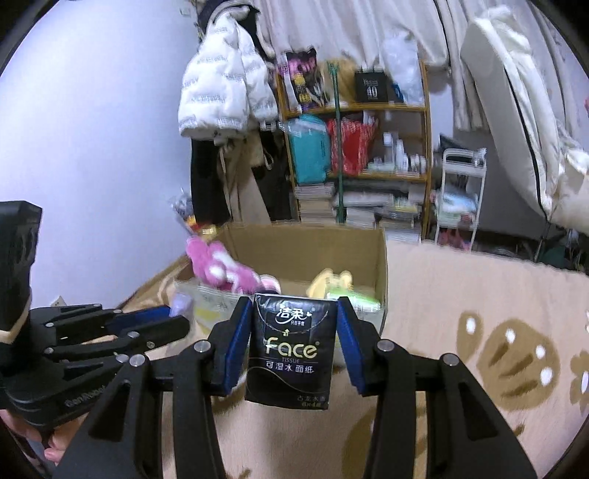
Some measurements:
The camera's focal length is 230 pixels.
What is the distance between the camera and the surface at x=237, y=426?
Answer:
8 in.
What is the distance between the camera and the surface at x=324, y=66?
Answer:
33 in.
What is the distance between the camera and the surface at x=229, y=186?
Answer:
44 in.
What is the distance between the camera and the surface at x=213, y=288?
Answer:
10 in.
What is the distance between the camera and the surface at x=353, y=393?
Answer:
8 in.
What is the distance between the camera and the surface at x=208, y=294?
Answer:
9 in.
